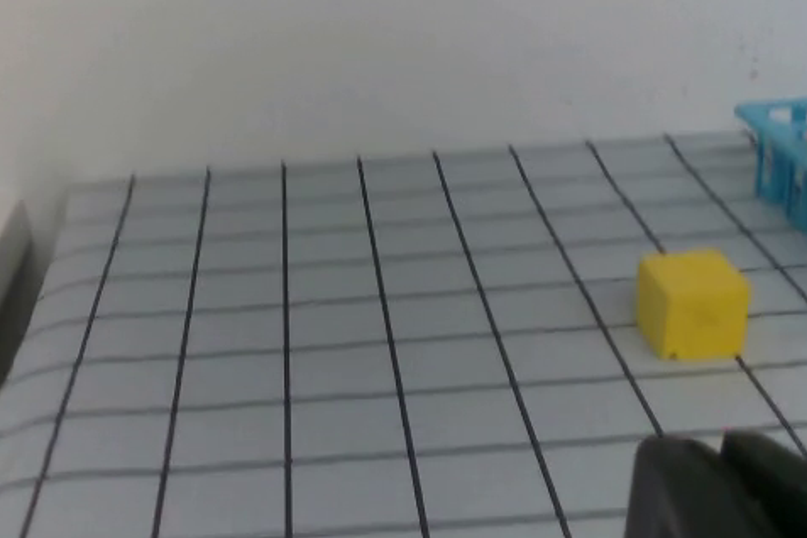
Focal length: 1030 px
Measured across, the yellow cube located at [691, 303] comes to 5.2cm.
